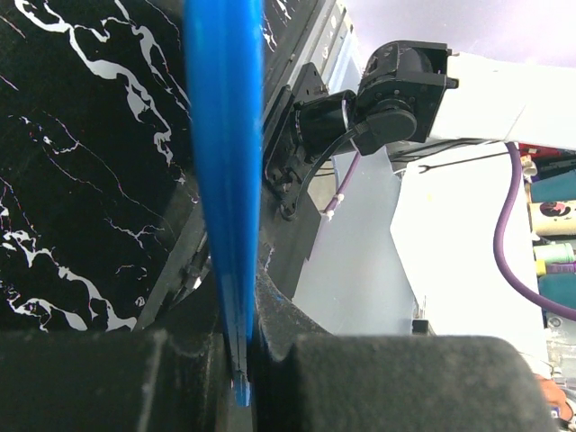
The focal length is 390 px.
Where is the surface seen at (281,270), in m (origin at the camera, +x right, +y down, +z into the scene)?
(-0.007, 0.051, 0.368)

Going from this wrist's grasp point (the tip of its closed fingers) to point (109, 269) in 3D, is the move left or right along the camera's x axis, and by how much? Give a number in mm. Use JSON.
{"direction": "left", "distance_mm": 84}

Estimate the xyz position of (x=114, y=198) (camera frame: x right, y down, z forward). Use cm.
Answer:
(-10.4, -1.1, 22.3)

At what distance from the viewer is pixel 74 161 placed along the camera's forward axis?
0.663 feet

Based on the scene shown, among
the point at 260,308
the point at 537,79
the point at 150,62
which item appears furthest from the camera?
the point at 537,79

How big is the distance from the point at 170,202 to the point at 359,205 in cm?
36.2

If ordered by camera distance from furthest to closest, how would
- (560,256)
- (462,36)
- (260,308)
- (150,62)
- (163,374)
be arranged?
1. (560,256)
2. (462,36)
3. (150,62)
4. (260,308)
5. (163,374)

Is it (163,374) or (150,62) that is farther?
(150,62)

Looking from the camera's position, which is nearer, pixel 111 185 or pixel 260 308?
pixel 260 308

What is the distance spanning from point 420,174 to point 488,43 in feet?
1.050

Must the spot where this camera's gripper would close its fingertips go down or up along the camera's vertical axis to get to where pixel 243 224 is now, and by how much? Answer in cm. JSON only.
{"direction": "up", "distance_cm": 1.8}

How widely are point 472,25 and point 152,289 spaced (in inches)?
23.48

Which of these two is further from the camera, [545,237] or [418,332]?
[545,237]

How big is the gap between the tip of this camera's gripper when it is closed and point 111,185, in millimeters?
119

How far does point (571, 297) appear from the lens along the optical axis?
2.235 meters

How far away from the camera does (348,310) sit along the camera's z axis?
496 millimetres

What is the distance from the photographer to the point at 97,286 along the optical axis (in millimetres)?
205

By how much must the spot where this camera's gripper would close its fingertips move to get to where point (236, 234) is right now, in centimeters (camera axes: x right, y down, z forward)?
(1.1, -1.6, -8.9)

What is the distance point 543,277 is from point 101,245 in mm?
2675

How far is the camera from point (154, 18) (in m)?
0.268

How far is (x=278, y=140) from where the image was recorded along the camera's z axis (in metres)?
0.388

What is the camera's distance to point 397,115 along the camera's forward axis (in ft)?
1.117

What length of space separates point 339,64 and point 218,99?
57.4cm

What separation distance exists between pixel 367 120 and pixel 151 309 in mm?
239

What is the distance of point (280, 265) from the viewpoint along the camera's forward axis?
369 millimetres

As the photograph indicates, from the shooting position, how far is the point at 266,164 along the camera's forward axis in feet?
1.202

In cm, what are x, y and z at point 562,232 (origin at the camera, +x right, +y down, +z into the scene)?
(167.0, 10.3, 255.1)
